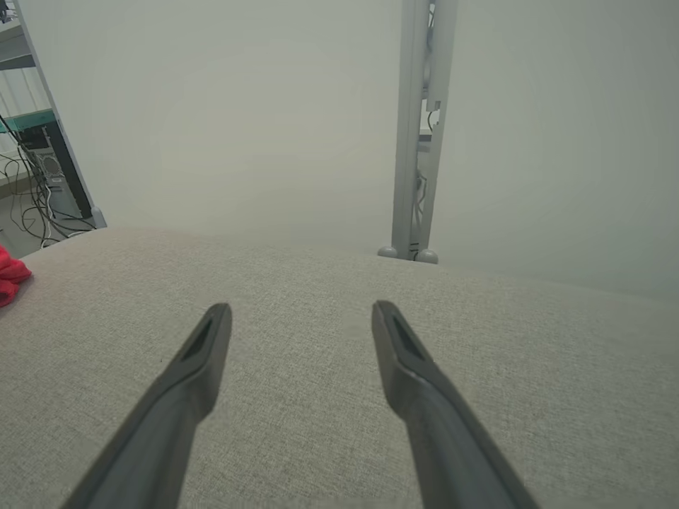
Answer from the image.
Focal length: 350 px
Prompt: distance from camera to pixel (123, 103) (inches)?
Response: 33.0 inches

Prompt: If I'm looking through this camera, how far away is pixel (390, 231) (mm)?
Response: 719 millimetres

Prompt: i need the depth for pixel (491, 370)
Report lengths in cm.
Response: 25.2 centimetres

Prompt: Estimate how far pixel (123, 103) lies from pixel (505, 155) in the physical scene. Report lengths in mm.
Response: 862 millimetres

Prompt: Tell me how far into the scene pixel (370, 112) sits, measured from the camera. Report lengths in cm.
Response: 63.2 centimetres

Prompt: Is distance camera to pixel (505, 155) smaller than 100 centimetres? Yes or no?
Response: yes

